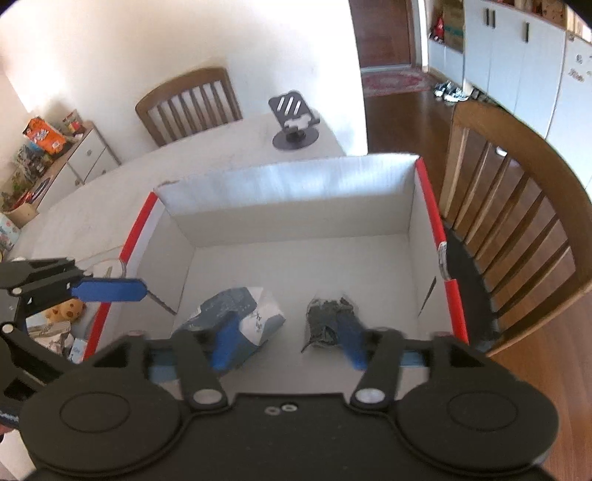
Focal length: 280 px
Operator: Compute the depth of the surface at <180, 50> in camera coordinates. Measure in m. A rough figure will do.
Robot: It's roughly 0.77 m from the lens.
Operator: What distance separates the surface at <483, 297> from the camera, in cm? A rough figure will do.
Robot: Estimated at 48 cm.
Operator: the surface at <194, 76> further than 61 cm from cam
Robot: Yes.
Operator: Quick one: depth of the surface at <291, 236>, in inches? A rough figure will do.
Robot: Around 12 in.
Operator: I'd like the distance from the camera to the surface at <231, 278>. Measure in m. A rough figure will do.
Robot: The camera is 0.30 m from the surface at <231, 278>.
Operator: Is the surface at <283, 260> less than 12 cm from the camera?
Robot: No.
